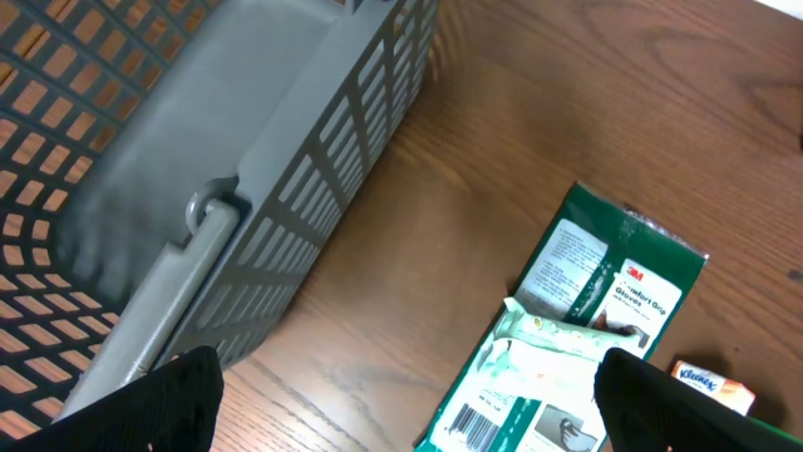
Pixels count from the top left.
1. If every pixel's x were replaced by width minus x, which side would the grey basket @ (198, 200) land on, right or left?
right
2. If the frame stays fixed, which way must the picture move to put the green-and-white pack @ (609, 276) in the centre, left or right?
left
